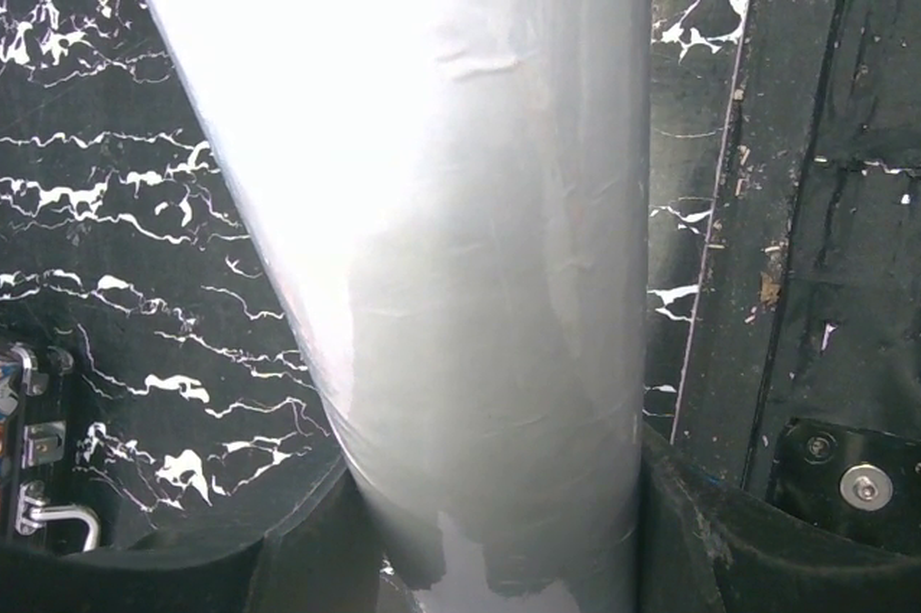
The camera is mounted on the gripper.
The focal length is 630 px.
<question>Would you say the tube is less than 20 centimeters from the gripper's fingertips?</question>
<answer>Yes.</answer>
